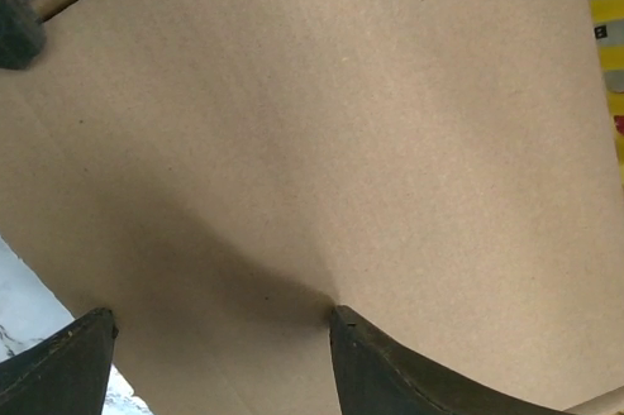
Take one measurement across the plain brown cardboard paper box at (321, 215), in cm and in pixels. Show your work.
True size ≈ 16.1 cm
Opposite edges: (75, 312), (604, 104)
Apparent size = √((604 − 75)² + (312 − 104)²) = 568 px
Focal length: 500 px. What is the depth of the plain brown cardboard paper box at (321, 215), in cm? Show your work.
Distance from the camera = focal length × true size / apparent size = 500 × 16.1 / 568 = 14.2 cm
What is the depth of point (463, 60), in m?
0.127
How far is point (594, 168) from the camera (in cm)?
14.4
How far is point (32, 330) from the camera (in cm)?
16.6
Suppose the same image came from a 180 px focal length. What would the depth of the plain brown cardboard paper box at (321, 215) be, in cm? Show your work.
Distance from the camera = focal length × true size / apparent size = 180 × 16.1 / 568 = 5.1 cm
